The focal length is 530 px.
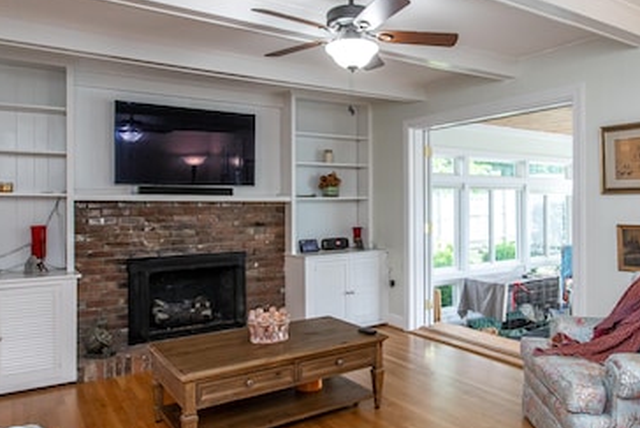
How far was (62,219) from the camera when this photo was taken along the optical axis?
4654mm

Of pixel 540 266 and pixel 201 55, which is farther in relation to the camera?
pixel 540 266

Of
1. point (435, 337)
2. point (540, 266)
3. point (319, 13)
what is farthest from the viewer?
point (540, 266)

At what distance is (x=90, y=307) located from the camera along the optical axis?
4.72 m

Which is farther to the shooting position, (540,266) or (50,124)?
(540,266)

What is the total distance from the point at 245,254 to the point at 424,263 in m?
1.83

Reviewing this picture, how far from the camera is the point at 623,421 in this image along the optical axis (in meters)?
2.32

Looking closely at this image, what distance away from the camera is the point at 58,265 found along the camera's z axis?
4.66 m

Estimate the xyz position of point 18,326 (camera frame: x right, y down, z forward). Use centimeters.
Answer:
(-211, 80, 412)

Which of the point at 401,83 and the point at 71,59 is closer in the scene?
the point at 71,59

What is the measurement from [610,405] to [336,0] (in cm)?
261

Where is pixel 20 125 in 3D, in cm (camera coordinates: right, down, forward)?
(-232, -70, 455)

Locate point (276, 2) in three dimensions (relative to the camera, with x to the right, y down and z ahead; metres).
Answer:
(-0.23, -1.23, 3.15)

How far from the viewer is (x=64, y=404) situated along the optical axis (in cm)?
389

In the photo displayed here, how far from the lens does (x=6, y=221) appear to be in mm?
4523

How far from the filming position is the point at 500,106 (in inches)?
174

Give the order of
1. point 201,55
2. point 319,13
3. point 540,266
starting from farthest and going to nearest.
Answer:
1. point 540,266
2. point 201,55
3. point 319,13

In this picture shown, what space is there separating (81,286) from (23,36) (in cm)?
201

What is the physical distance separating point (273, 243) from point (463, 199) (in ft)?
9.08

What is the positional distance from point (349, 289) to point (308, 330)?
1934 mm

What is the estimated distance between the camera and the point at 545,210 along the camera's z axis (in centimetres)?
792

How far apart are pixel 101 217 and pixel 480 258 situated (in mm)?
4736

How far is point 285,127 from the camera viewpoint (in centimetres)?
547
